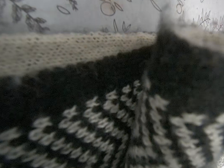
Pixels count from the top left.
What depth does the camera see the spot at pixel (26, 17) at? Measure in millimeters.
73mm.
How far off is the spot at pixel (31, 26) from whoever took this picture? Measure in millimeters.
74mm.
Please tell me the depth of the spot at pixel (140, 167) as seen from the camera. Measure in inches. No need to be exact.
3in.
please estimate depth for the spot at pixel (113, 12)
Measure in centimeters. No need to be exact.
9cm.
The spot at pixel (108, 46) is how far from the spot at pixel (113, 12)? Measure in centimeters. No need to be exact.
2cm.
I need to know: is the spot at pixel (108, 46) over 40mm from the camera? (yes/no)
Yes.
